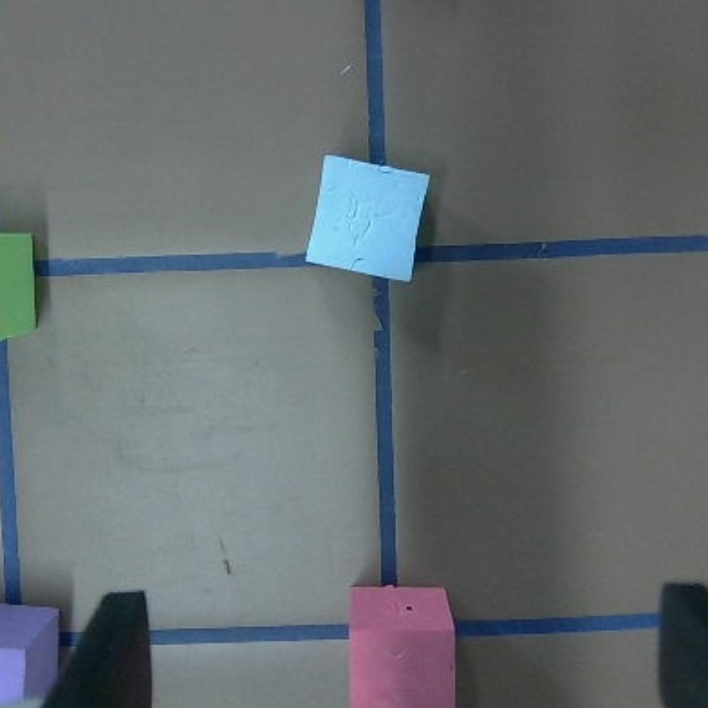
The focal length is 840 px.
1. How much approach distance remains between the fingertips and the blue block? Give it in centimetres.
Around 31.0 cm to go.
